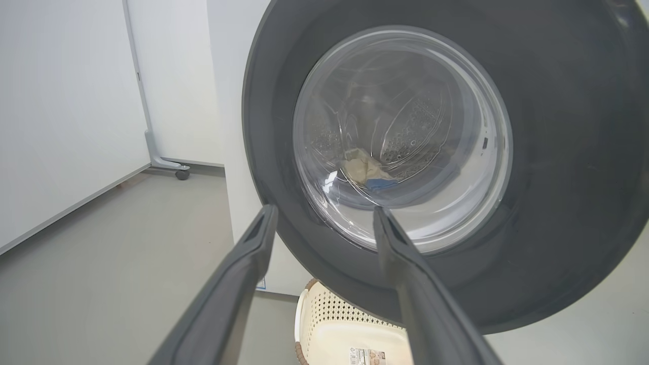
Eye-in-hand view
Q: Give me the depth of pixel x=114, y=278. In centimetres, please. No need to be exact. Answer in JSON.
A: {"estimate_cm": 68}
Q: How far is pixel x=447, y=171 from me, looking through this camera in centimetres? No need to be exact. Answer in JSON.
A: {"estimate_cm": 45}
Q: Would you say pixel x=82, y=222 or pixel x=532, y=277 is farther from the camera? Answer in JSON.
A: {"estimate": "pixel x=82, y=222"}
